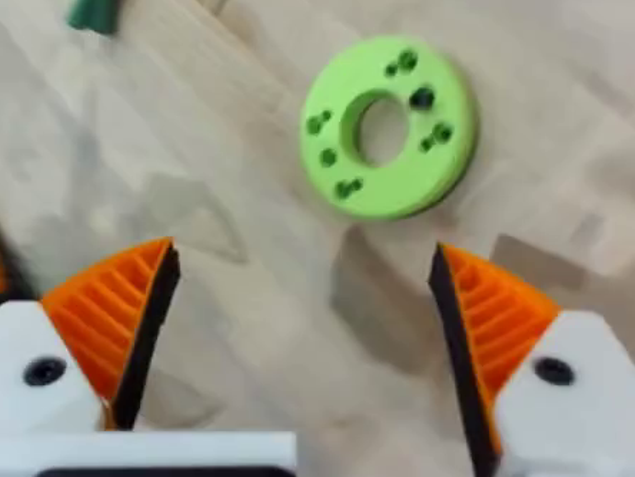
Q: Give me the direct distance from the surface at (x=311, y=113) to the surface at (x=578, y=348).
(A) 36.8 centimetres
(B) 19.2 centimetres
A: B
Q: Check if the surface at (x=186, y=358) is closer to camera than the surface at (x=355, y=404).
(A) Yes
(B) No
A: B
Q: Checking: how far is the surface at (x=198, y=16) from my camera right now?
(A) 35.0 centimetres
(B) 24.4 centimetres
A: A
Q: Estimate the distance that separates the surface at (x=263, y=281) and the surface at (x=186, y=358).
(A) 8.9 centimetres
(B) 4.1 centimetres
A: A
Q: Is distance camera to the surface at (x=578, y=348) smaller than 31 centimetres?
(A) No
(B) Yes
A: B
